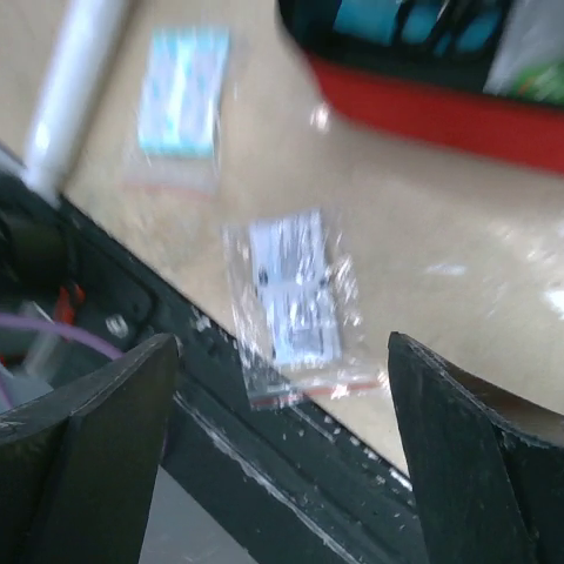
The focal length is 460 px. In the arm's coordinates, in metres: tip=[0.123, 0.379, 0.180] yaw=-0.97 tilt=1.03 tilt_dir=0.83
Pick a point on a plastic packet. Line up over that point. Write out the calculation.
Plastic packet: pixel (293, 282)
Where the gripper would land: (373, 341)
Error right in the image ~ -0.054 m
Error up in the image ~ 0.040 m
Image right, in the arm's axes = (cos(yaw), sin(yaw)) = (cos(-0.97), sin(-0.97)) = (0.565, -0.825)
Image up, in the arm's axes = (-sin(yaw), cos(yaw)) = (0.825, 0.565)
Move = error right * image right + error up * image up = -0.054 * (0.565, -0.825) + 0.040 * (0.825, 0.565) = (0.002, 0.067) m
New position = tip + move = (0.123, 0.379) + (0.002, 0.067) = (0.125, 0.446) m
Length of the move = sqrt(0.002**2 + 0.067**2) = 0.067 m
Lined up before the move (within 0.02 m)? 0.067 >= 0.02, so no
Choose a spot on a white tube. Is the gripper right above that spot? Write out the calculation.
White tube: pixel (92, 26)
Where the gripper would land: (373, 341)
Error right in the image ~ -0.197 m
Error up in the image ~ 0.237 m
Image right, in the arm's axes = (cos(yaw), sin(yaw)) = (cos(-0.97), sin(-0.97)) = (0.565, -0.825)
Image up, in the arm's axes = (-sin(yaw), cos(yaw)) = (0.825, 0.565)
Move = error right * image right + error up * image up = -0.197 * (0.565, -0.825) + 0.237 * (0.825, 0.565) = (0.084, 0.296) m
New position = tip + move = (0.123, 0.379) + (0.084, 0.296) = (0.207, 0.675) m
Length of the move = sqrt(0.084**2 + 0.296**2) = 0.308 m
Lined up (within 0.02 m)? 0.308 >= 0.02, so no
